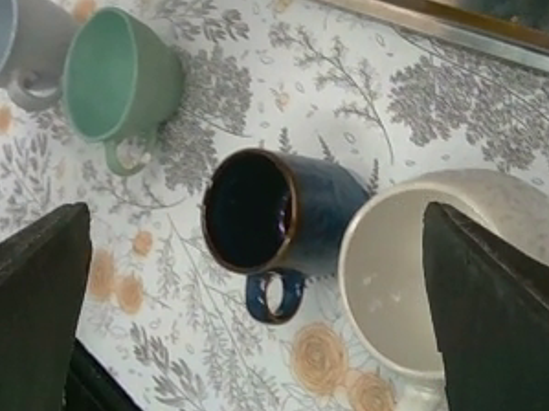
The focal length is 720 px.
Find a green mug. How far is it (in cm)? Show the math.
Location: (107, 81)
Edge pixels: (87, 140), (149, 30)
Apparent size = √((149 − 87)² + (140 − 30)²) = 126 px
Real size ≈ 8.8 cm
Depth = focal length × real size ÷ apparent size = 720 × 8.8 ÷ 126 = 50.3 cm
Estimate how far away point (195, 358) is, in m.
0.481
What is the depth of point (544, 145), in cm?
34.8
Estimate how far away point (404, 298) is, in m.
0.319
